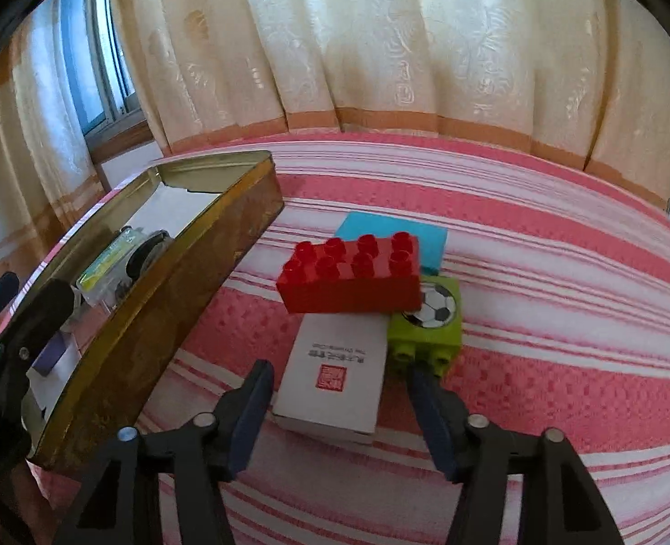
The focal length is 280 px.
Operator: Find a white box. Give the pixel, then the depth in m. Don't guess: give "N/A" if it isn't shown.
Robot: 336,375, 0.105m
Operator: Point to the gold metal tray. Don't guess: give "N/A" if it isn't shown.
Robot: 164,294
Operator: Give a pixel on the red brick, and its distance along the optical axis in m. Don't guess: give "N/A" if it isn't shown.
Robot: 350,273, 0.115m
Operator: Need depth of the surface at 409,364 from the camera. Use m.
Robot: I'd estimate 0.110m.
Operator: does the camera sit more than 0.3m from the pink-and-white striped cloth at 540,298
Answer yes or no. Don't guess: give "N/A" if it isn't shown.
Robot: no
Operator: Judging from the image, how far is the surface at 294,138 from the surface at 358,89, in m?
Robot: About 0.131m apart.
